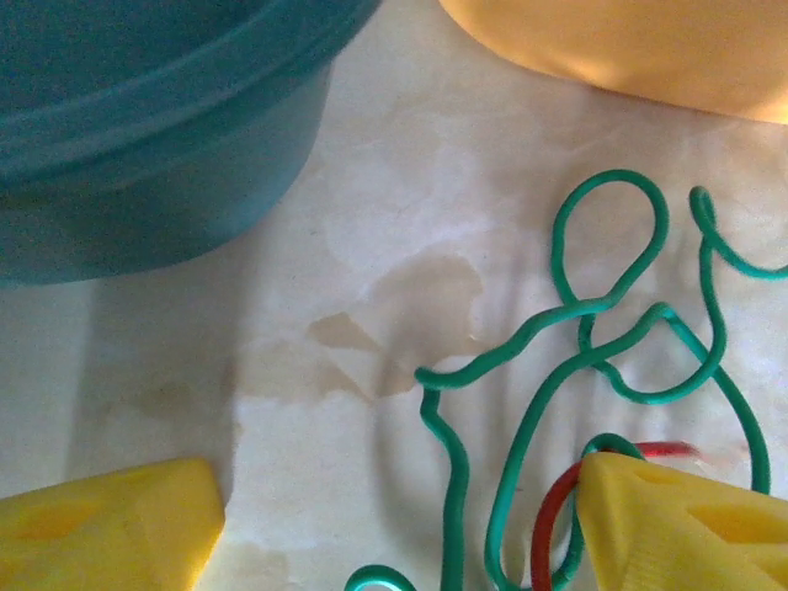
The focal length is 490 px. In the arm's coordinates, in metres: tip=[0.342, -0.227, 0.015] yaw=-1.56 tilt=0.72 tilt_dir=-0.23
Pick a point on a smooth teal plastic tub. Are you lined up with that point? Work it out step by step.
Smooth teal plastic tub: at (136, 169)
Spot straight below the gripper: (384, 473)
Error right in the picture ≈ -0.034 m
Error up in the picture ≈ 0.031 m
Picture right, in the arm's axes = (cos(yaw), sin(yaw)) = (cos(-1.56), sin(-1.56)) = (0.011, -1.000)
Picture up, in the arm's axes = (-sin(yaw), cos(yaw)) = (1.000, 0.011)
Move = error right × picture right + error up × picture up = -0.034 × (0.011, -1.000) + 0.031 × (1.000, 0.011) = (0.031, 0.034) m
Target = tip + move = (0.342, -0.227) + (0.031, 0.034) = (0.373, -0.193) m
Length of the move = √(0.031² + 0.034²) = 0.046 m
Lined up (within 0.02 m)? 0.046 ≥ 0.02, so no
